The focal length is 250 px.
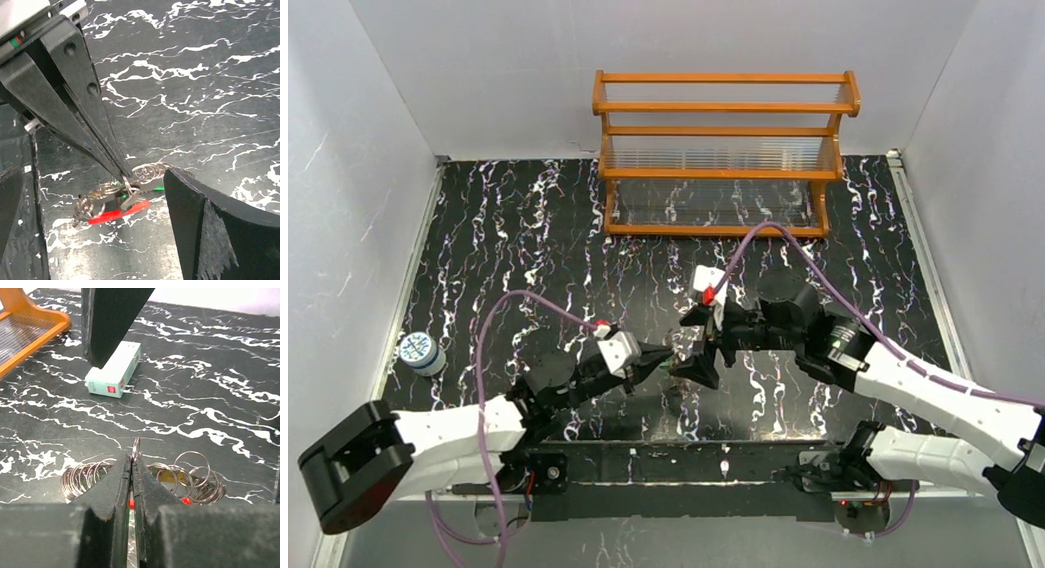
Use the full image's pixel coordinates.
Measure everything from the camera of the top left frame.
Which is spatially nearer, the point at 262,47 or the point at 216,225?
the point at 216,225

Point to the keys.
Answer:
(156,188)

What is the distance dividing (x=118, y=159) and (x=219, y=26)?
1.184 feet

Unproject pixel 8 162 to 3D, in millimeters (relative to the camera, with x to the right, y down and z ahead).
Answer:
(-194, 33, 350)

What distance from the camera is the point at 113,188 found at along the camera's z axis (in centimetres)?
21.1

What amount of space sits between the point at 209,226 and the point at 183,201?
0.03 meters

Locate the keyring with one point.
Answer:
(103,197)

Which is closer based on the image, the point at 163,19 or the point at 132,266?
the point at 132,266

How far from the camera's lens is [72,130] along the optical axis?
17.2 cm

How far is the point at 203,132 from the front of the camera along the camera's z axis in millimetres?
380

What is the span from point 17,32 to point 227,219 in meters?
0.14

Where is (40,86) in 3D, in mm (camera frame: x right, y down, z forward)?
(-60, -33, 146)

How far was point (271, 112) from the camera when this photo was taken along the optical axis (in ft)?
1.30

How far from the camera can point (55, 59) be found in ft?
0.47

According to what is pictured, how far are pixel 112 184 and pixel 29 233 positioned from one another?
186 mm

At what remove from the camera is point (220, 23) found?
45.1 centimetres

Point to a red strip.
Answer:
(114,213)

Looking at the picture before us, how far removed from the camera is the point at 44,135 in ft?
1.20

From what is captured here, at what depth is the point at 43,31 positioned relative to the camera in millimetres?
139

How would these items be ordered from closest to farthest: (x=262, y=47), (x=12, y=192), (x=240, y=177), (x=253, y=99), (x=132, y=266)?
(x=12, y=192)
(x=132, y=266)
(x=240, y=177)
(x=253, y=99)
(x=262, y=47)
